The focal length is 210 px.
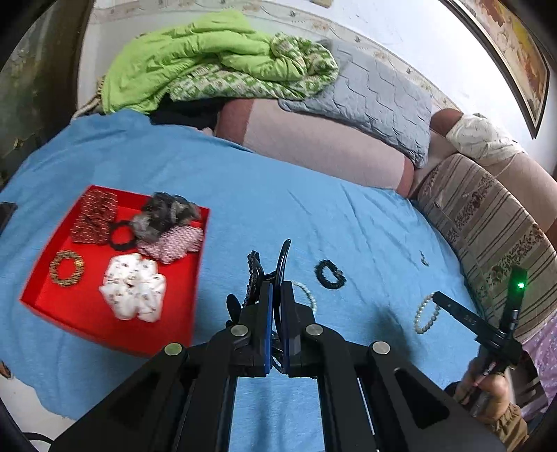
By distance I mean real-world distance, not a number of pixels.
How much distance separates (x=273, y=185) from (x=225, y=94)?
35.8 centimetres

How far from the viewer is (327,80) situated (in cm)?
55.1

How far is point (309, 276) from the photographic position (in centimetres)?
34.4

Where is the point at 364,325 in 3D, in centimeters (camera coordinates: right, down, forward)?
(14.1, 15.0, 30.0)

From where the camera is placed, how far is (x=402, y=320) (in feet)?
1.075

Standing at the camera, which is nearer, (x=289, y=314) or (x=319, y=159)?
(x=289, y=314)

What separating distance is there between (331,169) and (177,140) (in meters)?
0.514

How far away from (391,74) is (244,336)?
3.239 feet

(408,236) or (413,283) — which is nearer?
(413,283)

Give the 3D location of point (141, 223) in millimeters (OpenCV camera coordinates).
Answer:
(-176, -12, 237)

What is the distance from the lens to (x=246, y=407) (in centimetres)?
17.2

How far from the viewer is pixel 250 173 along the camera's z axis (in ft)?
1.715

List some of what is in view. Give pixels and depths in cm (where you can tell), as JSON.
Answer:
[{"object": "gold bead bracelet", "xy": [67, 268]}, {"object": "green blanket", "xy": [195, 59], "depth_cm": 49.9}, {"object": "pearl bracelet", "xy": [423, 316]}, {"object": "red tray", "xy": [52, 296]}, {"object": "grey quilted pillow", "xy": [376, 101], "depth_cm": 61.7}]

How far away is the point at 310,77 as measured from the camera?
55.2 centimetres

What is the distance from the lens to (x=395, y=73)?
0.602m

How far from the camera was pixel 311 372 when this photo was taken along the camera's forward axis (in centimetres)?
6.1

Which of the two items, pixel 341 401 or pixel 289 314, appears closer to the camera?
pixel 341 401

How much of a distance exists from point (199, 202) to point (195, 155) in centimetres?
19.8
